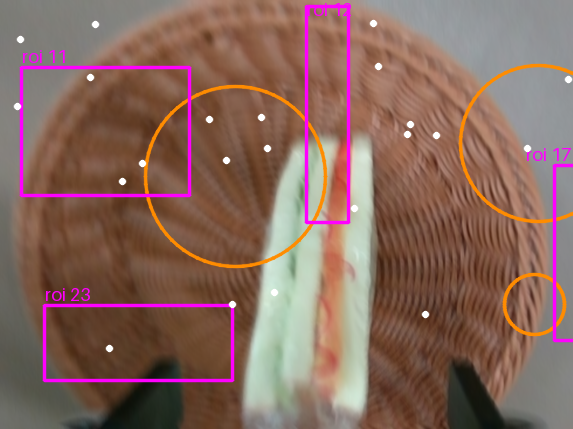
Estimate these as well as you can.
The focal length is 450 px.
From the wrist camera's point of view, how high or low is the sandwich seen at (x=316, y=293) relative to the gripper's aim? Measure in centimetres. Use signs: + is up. +1.6
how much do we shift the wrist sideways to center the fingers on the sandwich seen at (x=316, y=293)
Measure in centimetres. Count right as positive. -0.3
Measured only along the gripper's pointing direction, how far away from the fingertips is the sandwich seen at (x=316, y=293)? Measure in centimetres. 3.8
